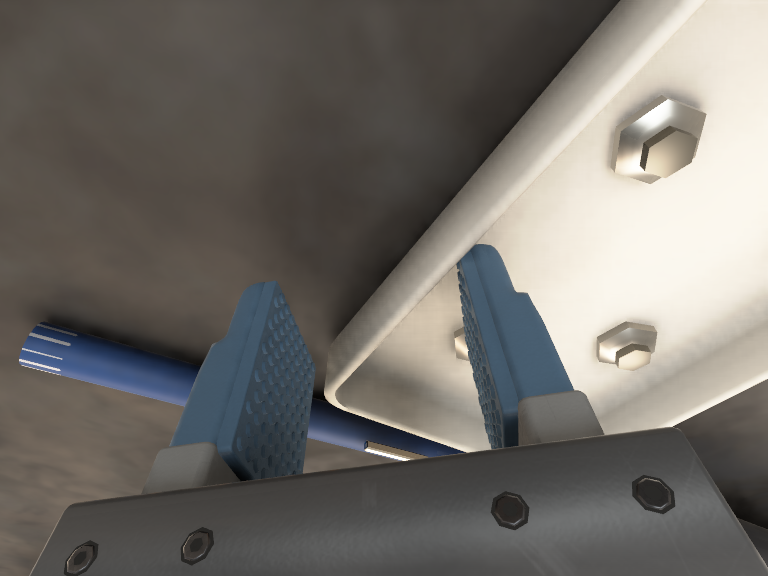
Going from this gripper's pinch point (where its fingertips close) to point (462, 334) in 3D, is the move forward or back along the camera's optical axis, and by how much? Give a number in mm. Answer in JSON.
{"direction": "forward", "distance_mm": 22}

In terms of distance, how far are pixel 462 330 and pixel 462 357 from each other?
11 millimetres

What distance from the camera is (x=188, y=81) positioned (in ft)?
0.342

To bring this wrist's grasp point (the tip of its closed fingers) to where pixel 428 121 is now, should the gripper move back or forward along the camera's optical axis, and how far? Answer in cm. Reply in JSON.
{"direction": "back", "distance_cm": 2.0}

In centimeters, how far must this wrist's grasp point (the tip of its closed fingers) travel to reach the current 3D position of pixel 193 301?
6.7

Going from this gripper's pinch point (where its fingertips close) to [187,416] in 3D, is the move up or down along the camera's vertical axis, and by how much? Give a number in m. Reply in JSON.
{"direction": "down", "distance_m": 0.018}

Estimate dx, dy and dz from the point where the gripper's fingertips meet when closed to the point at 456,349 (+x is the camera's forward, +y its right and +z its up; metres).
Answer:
(0.027, 0.028, -0.014)

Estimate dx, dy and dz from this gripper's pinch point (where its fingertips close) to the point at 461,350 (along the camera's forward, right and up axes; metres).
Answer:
(0.026, 0.029, -0.015)

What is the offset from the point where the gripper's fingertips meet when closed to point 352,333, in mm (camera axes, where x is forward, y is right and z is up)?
(14, -9, -7)

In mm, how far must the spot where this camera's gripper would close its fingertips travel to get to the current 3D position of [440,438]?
66

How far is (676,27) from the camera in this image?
76 mm

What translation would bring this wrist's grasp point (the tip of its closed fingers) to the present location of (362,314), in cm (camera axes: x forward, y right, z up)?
(1.3, -0.5, -0.1)

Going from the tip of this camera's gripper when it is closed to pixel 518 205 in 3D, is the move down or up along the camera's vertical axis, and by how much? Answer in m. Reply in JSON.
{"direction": "up", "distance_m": 0.031}

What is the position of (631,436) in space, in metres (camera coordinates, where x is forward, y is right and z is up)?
(0.061, 0.035, -0.021)

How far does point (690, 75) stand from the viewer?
0.328 ft

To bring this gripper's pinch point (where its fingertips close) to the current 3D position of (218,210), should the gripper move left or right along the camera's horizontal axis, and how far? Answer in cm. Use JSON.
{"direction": "left", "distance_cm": 4.6}

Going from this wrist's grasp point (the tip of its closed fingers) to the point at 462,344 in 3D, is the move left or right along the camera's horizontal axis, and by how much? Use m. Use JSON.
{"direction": "right", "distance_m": 0.029}

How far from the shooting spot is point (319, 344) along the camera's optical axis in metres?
0.167
